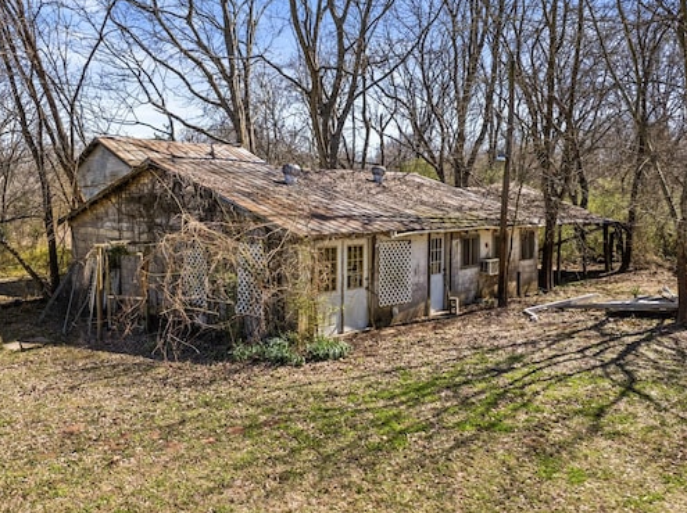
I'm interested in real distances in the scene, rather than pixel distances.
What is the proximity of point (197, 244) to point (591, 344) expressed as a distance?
23.2 ft

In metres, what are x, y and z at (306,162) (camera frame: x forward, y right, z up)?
(29.04, -2.04, 5.09)

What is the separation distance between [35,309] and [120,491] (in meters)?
10.8

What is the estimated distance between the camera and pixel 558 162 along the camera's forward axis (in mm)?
18007

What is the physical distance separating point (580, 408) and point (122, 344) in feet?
26.8

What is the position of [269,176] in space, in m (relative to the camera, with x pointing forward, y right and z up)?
(13.02, -1.79, 1.95)

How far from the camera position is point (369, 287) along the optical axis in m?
11.1

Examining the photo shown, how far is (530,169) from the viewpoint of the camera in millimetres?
15798

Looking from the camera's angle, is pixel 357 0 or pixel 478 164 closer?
pixel 357 0

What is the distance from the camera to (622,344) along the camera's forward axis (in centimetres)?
976

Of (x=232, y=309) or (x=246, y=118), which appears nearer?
(x=232, y=309)

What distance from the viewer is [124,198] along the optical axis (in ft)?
38.9

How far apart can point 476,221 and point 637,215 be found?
26.8 feet

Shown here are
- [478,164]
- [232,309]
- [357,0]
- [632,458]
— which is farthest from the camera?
[478,164]

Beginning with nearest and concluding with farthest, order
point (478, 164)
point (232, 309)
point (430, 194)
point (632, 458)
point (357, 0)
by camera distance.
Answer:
point (632, 458) < point (232, 309) < point (430, 194) < point (357, 0) < point (478, 164)

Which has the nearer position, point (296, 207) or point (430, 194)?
point (296, 207)

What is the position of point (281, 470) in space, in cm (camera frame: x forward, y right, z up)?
(546, -62, -212)

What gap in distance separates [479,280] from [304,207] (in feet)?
19.3

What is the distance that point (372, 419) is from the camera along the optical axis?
6664 mm

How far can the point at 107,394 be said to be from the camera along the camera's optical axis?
7.71 m

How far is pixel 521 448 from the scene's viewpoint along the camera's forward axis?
5867 mm

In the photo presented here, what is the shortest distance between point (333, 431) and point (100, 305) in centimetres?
661

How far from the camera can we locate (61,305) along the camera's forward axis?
14432 mm
